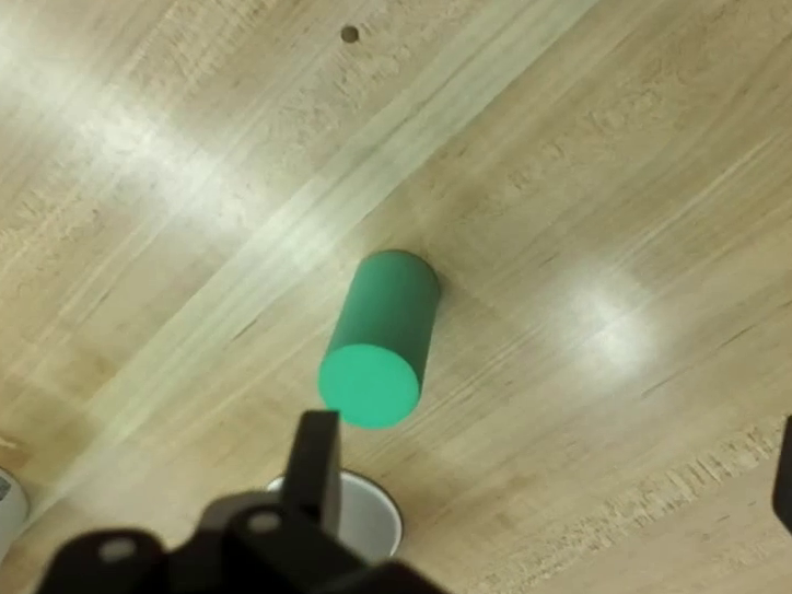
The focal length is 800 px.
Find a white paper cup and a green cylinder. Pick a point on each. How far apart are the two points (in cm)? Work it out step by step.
White paper cup: pixel (372, 522), depth: about 40.4 cm
Green cylinder: pixel (376, 352), depth: about 27.4 cm
Offset across the image: about 8.6 cm
Depth offset = 40.4 - 27.4 = 13.0 cm
Distance = sqrt(offset across the image^2 + depth offset^2) = sqrt(8.6^2 + 13.0^2) = 15.6 cm
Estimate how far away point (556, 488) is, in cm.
40.3
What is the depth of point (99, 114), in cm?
32.8
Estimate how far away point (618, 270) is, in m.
0.339
